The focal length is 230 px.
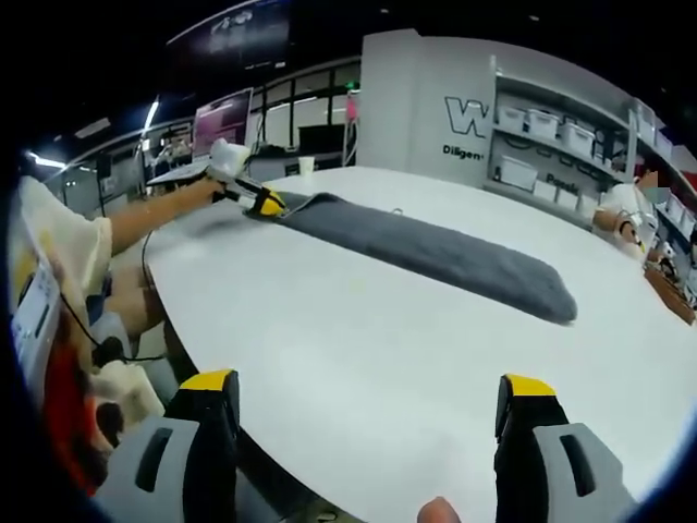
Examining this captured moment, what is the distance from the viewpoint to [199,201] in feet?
1.168

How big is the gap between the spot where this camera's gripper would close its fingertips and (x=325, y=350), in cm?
8.2

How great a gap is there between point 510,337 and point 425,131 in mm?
2840

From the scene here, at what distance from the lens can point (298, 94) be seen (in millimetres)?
3472

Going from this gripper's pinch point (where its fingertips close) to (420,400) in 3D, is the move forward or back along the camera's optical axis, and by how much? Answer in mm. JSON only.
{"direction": "forward", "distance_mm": 27}

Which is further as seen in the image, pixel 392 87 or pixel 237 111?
pixel 392 87

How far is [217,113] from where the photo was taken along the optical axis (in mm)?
575

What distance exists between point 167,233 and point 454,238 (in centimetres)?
64.7

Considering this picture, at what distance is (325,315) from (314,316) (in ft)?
0.037

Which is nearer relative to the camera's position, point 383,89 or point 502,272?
point 502,272

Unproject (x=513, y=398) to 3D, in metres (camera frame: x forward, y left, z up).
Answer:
(0.071, -0.064, -0.054)

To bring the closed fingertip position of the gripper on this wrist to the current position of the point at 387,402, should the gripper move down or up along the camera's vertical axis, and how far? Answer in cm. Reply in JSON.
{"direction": "down", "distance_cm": 4.4}

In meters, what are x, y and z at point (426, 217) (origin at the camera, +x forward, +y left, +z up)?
(0.523, -0.154, 0.127)

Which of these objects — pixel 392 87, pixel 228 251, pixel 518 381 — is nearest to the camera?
pixel 518 381

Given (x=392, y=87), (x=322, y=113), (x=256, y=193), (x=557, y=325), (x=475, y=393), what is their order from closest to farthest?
1. (x=475, y=393)
2. (x=557, y=325)
3. (x=256, y=193)
4. (x=392, y=87)
5. (x=322, y=113)

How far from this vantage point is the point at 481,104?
1.846m

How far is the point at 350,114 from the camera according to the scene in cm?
242.8

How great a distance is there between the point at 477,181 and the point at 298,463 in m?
2.888

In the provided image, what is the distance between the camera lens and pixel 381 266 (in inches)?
12.64

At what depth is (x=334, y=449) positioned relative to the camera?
11.9cm

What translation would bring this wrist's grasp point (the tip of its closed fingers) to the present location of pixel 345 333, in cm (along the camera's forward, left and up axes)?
(8.6, 2.6, -0.4)

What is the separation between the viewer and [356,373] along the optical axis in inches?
6.94

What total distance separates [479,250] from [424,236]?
10.0cm

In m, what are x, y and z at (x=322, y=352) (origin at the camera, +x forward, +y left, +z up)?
(0.193, 0.034, -0.072)

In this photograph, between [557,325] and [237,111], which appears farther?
[237,111]

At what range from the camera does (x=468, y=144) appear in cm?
218.4

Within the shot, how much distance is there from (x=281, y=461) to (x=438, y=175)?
295.0 centimetres
